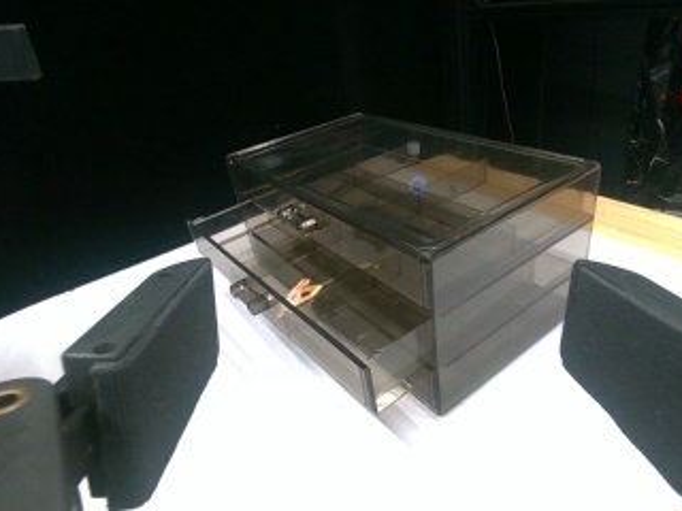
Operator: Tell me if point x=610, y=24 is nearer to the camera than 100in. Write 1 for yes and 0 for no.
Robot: 1
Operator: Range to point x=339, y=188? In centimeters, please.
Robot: 39.3cm
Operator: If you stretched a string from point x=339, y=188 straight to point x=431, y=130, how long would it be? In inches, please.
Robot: 3.5in
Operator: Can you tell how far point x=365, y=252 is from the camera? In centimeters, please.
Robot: 24.8cm
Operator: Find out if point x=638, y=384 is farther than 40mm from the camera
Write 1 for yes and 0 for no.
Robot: 1
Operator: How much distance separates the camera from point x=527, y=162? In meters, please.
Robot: 0.288m
